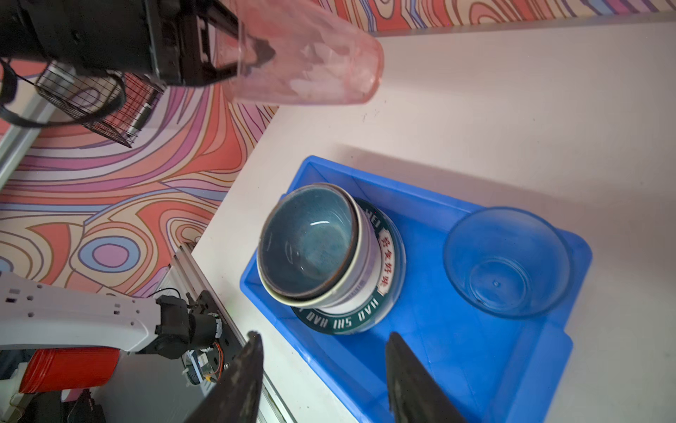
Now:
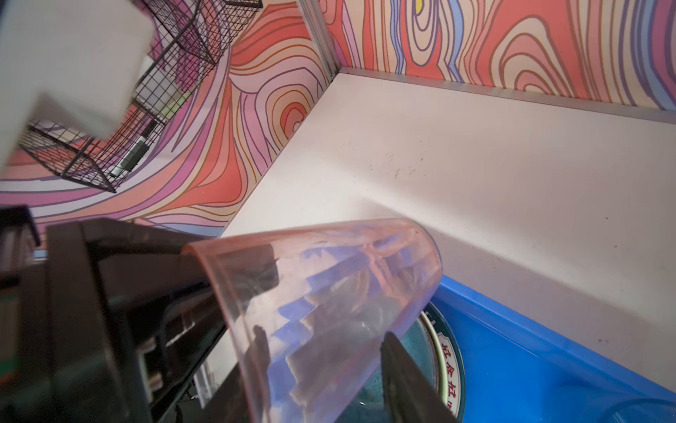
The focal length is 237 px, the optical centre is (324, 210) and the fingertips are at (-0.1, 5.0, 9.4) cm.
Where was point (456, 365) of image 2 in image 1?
[393, 250]
